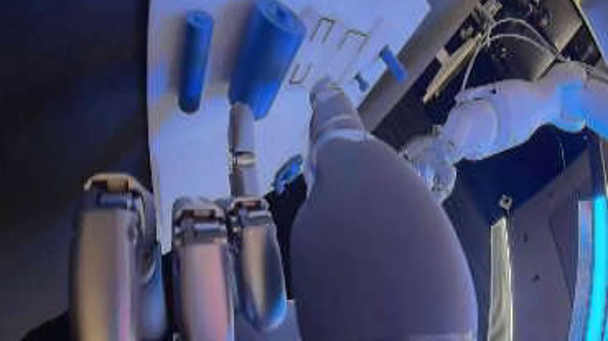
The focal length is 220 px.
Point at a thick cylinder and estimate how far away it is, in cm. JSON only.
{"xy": [267, 53], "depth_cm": 12.3}
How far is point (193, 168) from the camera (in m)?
0.207
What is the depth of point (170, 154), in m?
0.168
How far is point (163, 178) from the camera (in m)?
0.184
